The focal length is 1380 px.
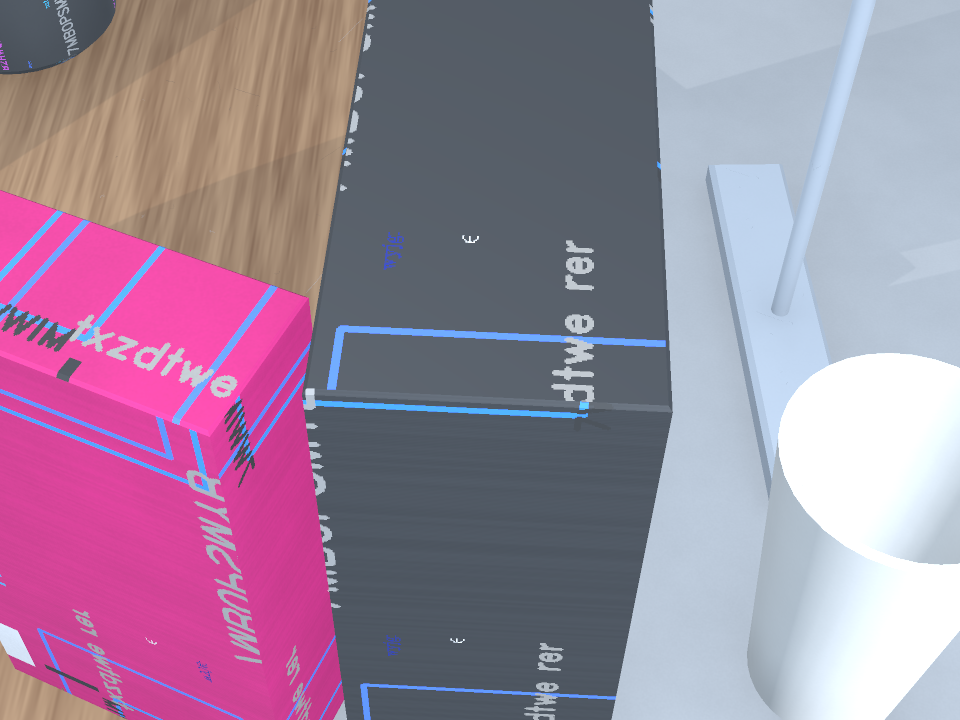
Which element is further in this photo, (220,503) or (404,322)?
(220,503)

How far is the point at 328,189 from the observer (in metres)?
0.554

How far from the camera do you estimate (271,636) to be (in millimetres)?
332

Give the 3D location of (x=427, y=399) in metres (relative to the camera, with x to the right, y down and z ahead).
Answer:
(-0.009, 0.007, 0.235)

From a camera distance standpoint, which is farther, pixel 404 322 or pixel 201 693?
pixel 201 693

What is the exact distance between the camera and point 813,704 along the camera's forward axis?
394mm

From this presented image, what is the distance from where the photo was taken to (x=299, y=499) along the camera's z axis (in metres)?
0.319

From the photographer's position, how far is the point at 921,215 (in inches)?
21.72

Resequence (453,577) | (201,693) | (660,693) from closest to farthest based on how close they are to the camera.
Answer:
(453,577), (201,693), (660,693)

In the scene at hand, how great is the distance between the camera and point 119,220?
0.541 meters

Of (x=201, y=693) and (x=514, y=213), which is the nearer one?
(x=514, y=213)

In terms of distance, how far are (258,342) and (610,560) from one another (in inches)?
3.24

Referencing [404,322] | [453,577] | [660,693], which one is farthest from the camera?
[660,693]

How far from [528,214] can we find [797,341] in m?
0.253

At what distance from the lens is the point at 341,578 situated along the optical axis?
282mm

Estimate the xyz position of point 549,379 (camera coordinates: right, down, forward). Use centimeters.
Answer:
(1.2, 0.3, 23.7)

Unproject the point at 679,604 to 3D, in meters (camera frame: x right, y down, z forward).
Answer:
(0.063, 0.078, 0.437)

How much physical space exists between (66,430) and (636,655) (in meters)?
0.209

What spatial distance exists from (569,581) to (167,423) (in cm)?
8.6

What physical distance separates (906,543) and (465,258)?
0.207 metres

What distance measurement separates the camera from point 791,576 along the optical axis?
35.5 cm

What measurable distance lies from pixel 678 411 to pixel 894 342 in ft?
0.293

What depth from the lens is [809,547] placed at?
33.7 cm
